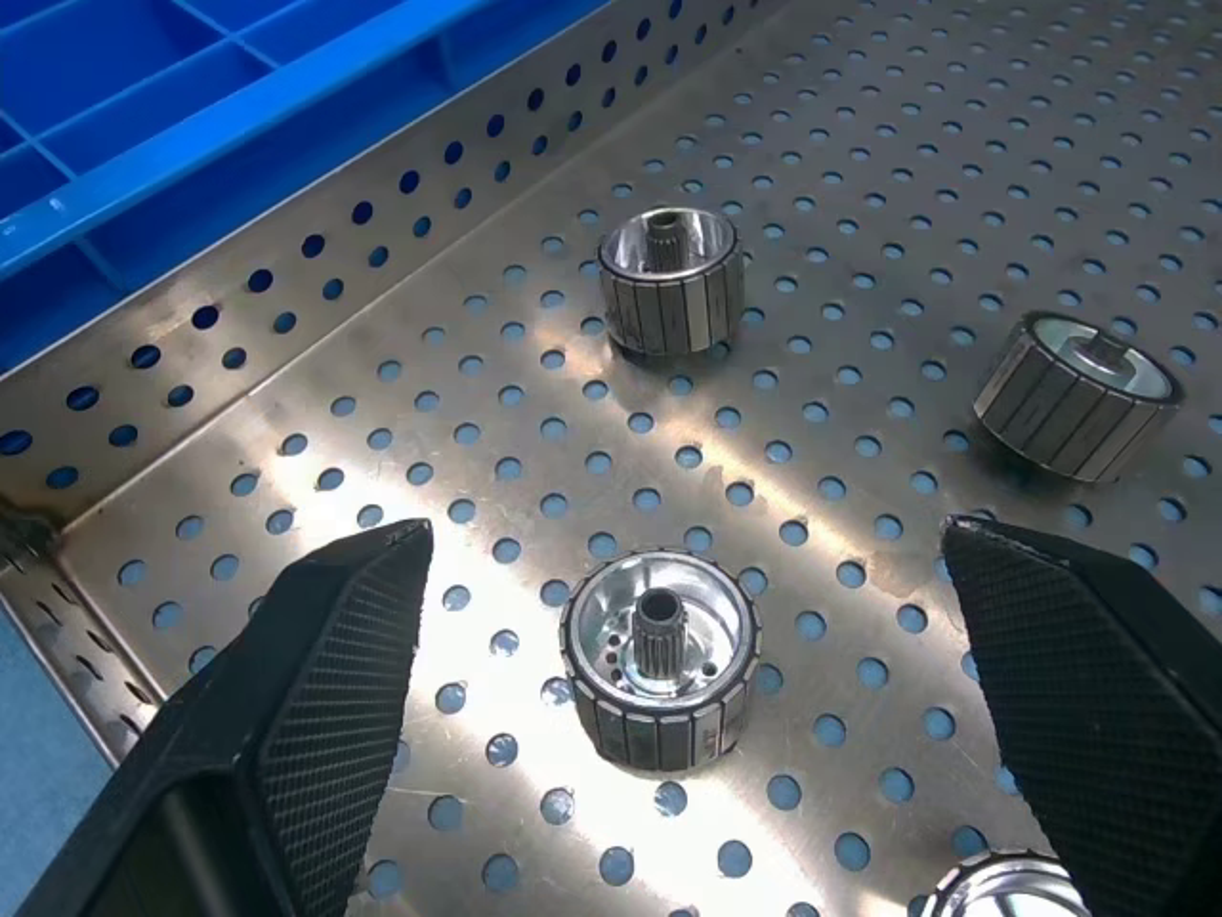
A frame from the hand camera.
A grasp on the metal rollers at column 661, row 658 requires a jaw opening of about 37 mm.
